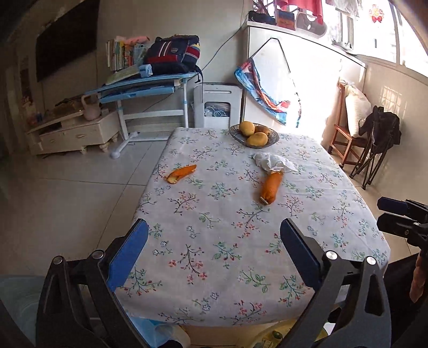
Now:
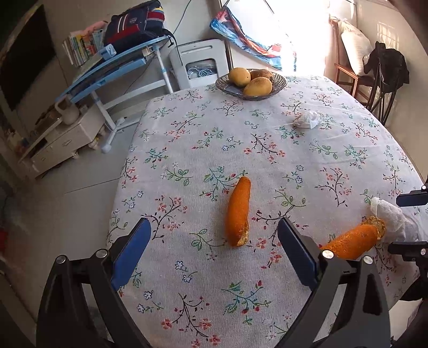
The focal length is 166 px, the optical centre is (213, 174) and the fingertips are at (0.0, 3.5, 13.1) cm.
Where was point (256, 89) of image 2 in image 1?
[255, 140]
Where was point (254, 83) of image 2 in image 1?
[255, 136]
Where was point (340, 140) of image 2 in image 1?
[305, 182]
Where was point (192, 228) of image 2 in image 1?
[200, 210]
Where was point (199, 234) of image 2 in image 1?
[204, 214]
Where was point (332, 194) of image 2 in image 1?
[288, 210]
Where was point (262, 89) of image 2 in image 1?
[259, 141]
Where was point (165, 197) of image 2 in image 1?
[186, 192]
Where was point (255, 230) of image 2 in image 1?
[237, 218]
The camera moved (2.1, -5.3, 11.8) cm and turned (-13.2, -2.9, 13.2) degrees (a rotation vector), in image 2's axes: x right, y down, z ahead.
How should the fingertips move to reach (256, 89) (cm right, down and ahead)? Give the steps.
In image 1: (255, 140)
Lens distortion: too large to triangulate
Estimated depth: about 26.5 cm
Right of the camera: about 7.8 cm
Down from the camera: about -15.3 cm
From the fingertips = (right, down, depth) - fingertips = (7.8, -15.3, 26.5) - (0.0, 3.5, 13.1) = (7.8, -18.8, 13.4) cm
If I closed now, would that point be between the fingertips? no
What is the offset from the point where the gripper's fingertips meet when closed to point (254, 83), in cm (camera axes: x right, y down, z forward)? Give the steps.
In image 1: (255, 136)
Lens distortion: too large to triangulate
Estimated depth: about 26.7 cm
Right of the camera: about 7.7 cm
Down from the camera: about -16.8 cm
From the fingertips = (right, down, depth) - fingertips = (7.7, -16.8, 26.7) - (0.0, 3.5, 13.1) = (7.7, -20.3, 13.6) cm
If I closed now, would that point be between the fingertips? no
